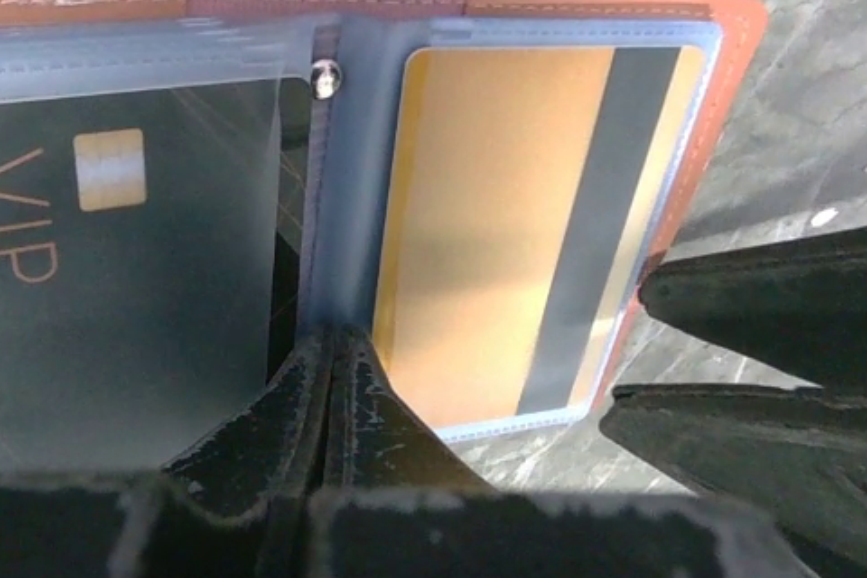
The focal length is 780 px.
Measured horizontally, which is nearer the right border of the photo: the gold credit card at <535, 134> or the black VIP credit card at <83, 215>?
the gold credit card
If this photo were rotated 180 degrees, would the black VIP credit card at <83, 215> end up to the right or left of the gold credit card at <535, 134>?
right
